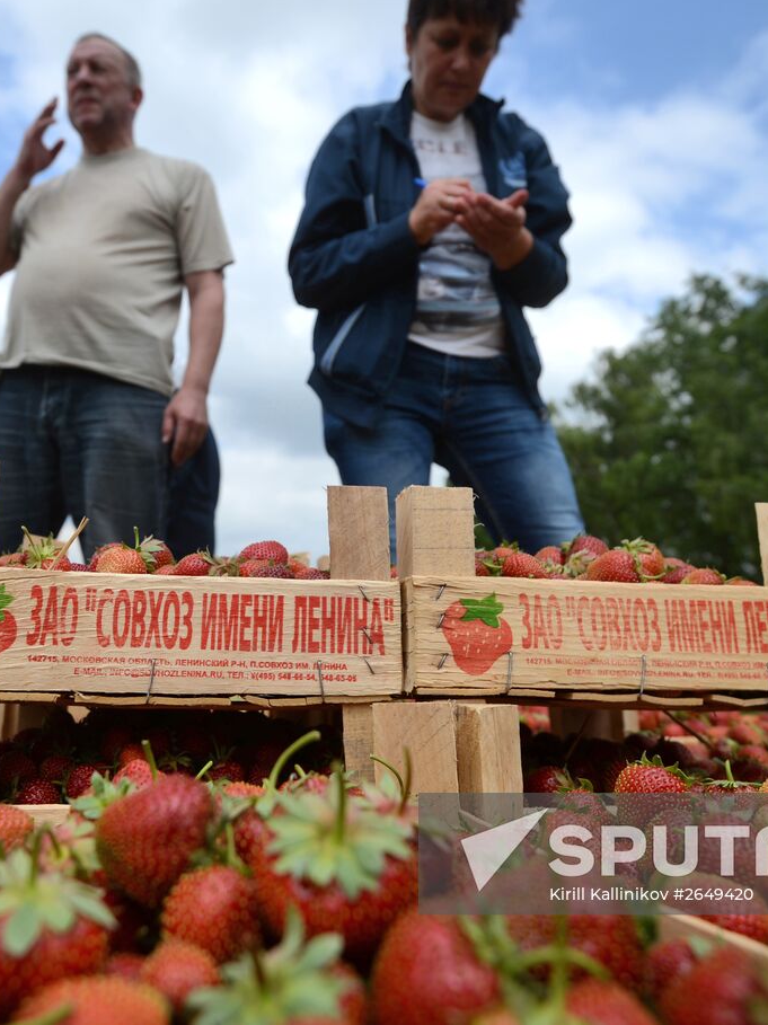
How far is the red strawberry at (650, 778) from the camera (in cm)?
47.7
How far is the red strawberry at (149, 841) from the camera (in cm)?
30.4
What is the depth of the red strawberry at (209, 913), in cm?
28.6
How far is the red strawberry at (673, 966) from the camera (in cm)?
27.3
